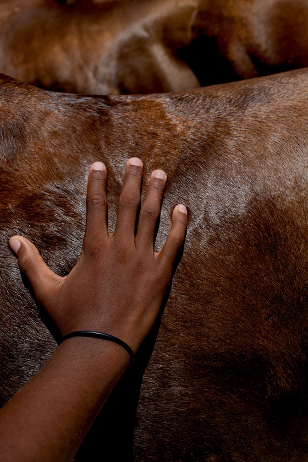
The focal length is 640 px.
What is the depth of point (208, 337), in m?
0.708
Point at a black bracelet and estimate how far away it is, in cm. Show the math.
Location: (103, 338)
Edges: (64, 335), (133, 351)
Size in pixels = √((133 - 64)² + (351 - 335)²) = 71 px
Physical size ≈ 6.8 cm
Distance = focal length × physical size / size in pixels = 640 × 6.8 / 71 = 61.3 cm
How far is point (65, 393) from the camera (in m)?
0.566
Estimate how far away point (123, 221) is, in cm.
68.0
